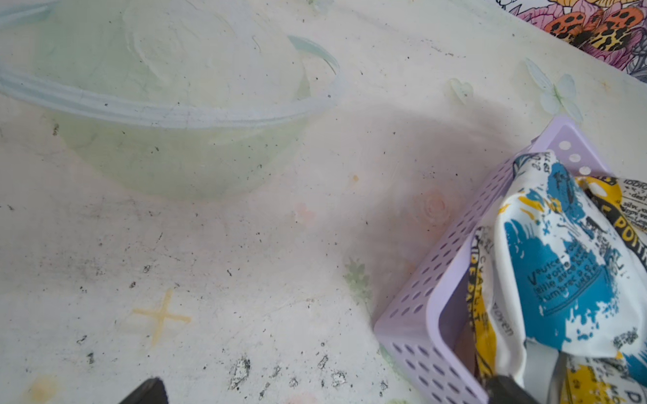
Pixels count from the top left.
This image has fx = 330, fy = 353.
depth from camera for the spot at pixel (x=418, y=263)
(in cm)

28.8 centimeters

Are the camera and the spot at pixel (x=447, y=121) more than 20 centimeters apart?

yes

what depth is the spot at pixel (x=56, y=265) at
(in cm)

19.5 centimeters

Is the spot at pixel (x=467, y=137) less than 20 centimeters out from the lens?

no

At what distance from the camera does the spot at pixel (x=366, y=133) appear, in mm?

313 millimeters

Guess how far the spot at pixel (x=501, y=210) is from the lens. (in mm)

215 millimeters

